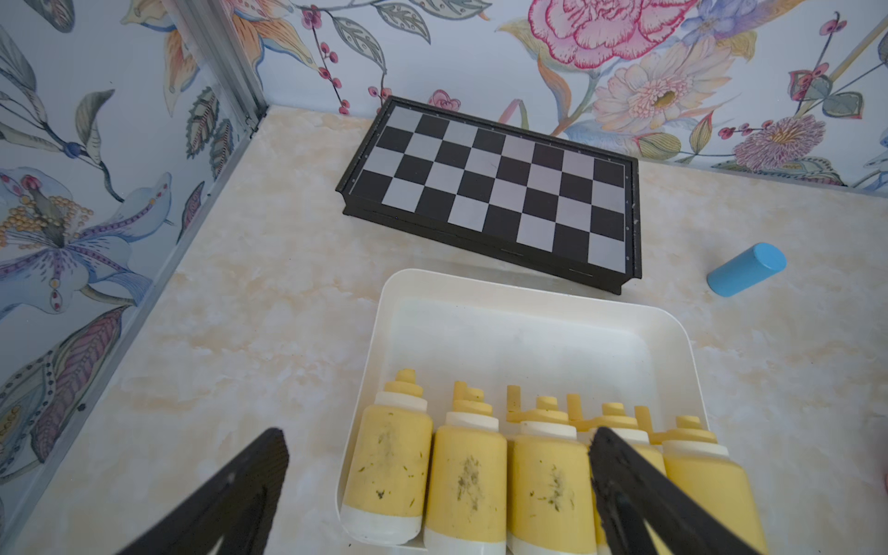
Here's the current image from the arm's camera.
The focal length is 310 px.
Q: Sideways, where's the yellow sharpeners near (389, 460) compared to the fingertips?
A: left by 1.1 in
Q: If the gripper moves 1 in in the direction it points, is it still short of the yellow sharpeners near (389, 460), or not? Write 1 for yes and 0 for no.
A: 1
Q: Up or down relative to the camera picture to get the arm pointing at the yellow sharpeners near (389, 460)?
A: down
